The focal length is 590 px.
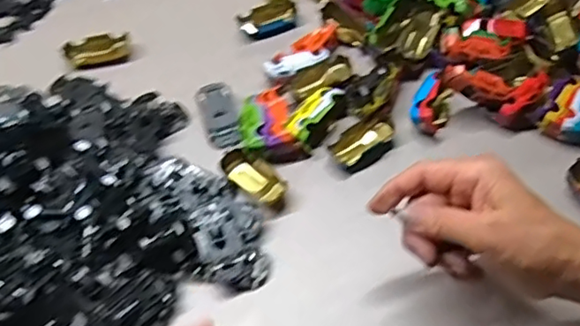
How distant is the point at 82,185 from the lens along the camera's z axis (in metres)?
0.50

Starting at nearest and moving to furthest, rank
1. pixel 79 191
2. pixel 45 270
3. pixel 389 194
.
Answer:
pixel 389 194 → pixel 45 270 → pixel 79 191

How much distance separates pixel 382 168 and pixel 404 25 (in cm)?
17.2

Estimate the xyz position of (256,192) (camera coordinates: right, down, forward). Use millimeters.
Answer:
(-26, 24, 511)

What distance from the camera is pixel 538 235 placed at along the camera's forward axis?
33.1 centimetres

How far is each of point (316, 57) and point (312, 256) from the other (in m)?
0.19

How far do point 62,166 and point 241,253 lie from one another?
0.17 meters

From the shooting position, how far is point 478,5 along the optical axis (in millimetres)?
569

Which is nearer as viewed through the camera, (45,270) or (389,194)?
(389,194)

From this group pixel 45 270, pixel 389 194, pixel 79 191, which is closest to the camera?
pixel 389 194

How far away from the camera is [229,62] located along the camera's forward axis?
608mm

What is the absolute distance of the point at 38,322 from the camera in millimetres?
422

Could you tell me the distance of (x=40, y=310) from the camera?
42.2cm

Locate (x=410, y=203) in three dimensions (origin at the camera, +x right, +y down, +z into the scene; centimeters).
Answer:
(8.2, 2.7, 38.7)

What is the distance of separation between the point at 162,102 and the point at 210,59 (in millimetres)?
76

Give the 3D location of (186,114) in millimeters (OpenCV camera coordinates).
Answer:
(-93, -46, 562)

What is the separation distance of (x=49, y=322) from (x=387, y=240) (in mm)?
245

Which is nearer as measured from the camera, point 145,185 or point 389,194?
point 389,194

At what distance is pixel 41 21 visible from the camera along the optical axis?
2.194 feet

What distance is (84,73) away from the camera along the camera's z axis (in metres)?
0.60

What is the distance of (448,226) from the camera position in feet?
1.16

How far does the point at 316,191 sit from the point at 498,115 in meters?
0.18
